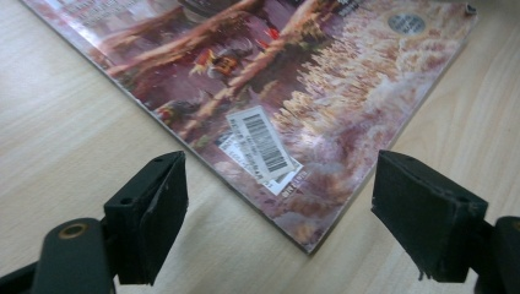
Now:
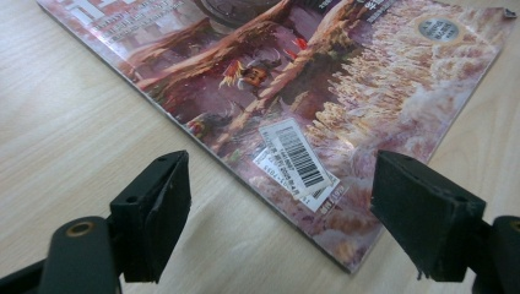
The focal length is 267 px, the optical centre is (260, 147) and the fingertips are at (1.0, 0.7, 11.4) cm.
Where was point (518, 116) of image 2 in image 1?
[473, 108]
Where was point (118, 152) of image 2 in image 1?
[86, 137]
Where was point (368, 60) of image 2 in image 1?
[337, 52]
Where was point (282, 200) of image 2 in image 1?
[246, 184]
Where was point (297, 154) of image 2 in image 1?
[263, 141]
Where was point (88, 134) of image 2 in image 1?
[56, 120]
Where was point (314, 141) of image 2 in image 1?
[280, 128]
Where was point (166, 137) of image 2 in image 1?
[135, 124]
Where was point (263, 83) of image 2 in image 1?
[233, 72]
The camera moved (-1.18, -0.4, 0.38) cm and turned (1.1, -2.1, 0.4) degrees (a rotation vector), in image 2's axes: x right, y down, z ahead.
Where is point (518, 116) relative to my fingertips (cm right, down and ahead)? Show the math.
Same point in image 1: (473, 108)
Lens distortion: small
Corrected for the turn = (473, 108) rotated by (-1.1, 2.1, -0.4) degrees = (489, 111)
Shift in x = 489 - 518 = -29 px
Pixels from centre = 489 - 260 = 229 px
Depth = (focal length · move right - pixels from centre · move ahead) / shift = (267 · (-1.18) - 229 · 0.38) / (-29) = (-315.06 - 87.02) / (-29) = -402.08 / (-29) = 13.9 cm
Right of the camera ≈ 13.6 cm
Down from the camera ≈ -1.6 cm
Offset = (right, down, depth) - fingertips = (13.6, -1.6, 13.9) - (1.0, 0.7, 11.4) = (12.6, -2.3, 2.5) cm
If I closed now, would that point be between the fingertips? no
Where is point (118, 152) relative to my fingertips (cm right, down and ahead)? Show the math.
Same point in image 1: (86, 137)
Lens distortion: small
Corrected for the turn = (86, 137) rotated by (-1.1, 2.1, -0.4) degrees = (100, 143)
Shift in x = 100 - 118 = -18 px
Pixels from centre = 100 - 260 = -160 px
Depth = (focal length · move right - pixels from centre · move ahead) / shift = (267 · (-1.18) - (-160) · 0.38) / (-18) = (-315.06 - (-60.8)) / (-18) = -254.26 / (-18) = 14.1 cm
Right of the camera = (x - centre x) · depth / focal length = (118 - 260) · 14.1 / 267 = -7.5 cm
Down from the camera = (y - centre y) · depth / focal length = (152 - 147) · 14.1 / 267 = 0.3 cm
Offset = (right, down, depth) - fingertips = (-7.5, 0.3, 14.1) - (1.0, 0.7, 11.4) = (-8.5, -0.4, 2.7) cm
If I closed now, would that point be between the fingertips? no
